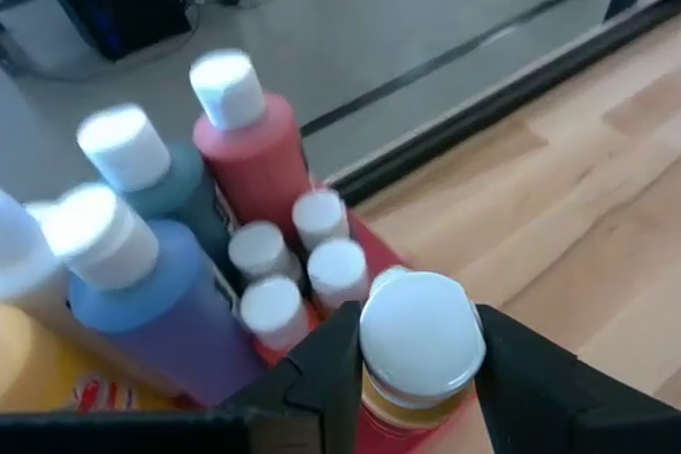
[request] With a gradient filter shading the upper part of the frame, which of the bottle near (148, 297) or the white cap near (222, 75) receives heavier shading?
[reply] The white cap
[request] If I'm setting the bottle near (148, 297) down, will it need less room than the white cap near (222, 75)?
[reply] No
[request] After the wrist spins the camera 360 degrees about its viewing axis, where does the bottle near (148, 297) appear, right or left?
[reply] Left
[request] If the bottle near (148, 297) and the white cap near (222, 75) were moved into a crowded drawer, which would need the larger clear patch, the white cap near (222, 75) or the bottle near (148, 297)?
[reply] The bottle
